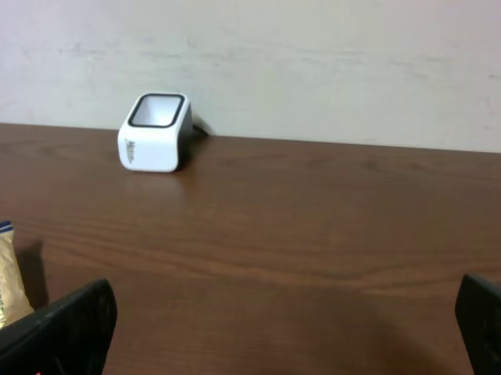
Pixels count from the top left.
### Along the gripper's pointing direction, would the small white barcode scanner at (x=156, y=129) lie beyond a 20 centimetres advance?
yes

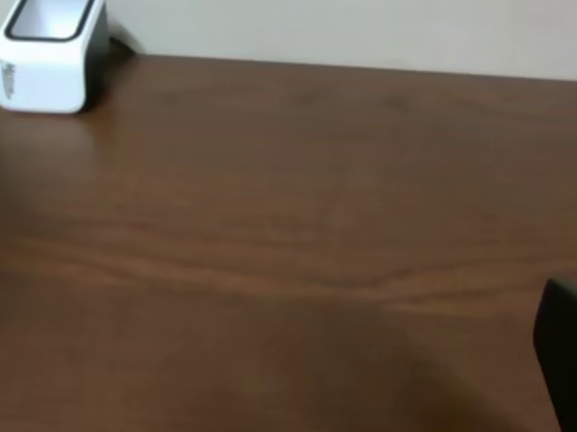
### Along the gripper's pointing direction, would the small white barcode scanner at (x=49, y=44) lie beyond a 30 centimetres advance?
yes

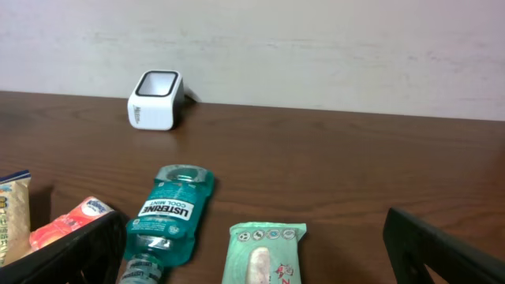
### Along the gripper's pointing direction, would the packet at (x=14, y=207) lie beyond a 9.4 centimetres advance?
yes

